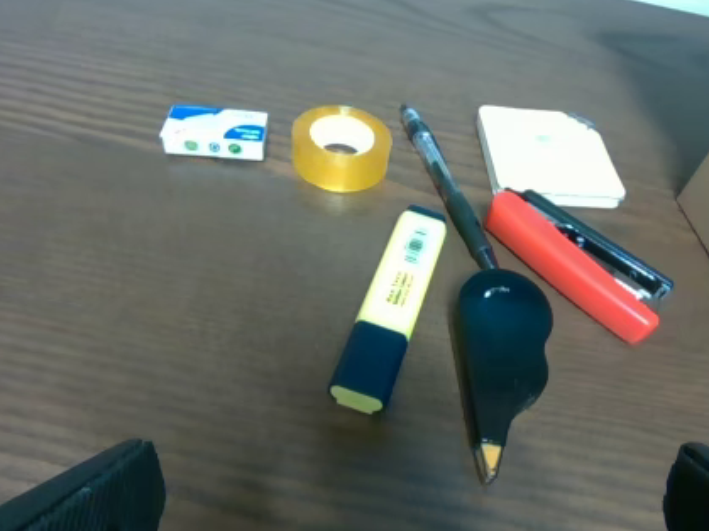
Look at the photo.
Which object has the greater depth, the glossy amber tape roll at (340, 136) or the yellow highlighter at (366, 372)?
the glossy amber tape roll

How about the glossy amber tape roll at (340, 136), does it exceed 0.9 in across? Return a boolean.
true

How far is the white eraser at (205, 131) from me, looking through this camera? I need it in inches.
approx. 11.5 in

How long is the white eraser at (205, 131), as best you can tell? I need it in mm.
approx. 53 mm

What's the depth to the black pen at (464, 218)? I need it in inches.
approx. 11.6 in

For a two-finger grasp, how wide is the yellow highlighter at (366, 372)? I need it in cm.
approx. 2.4 cm

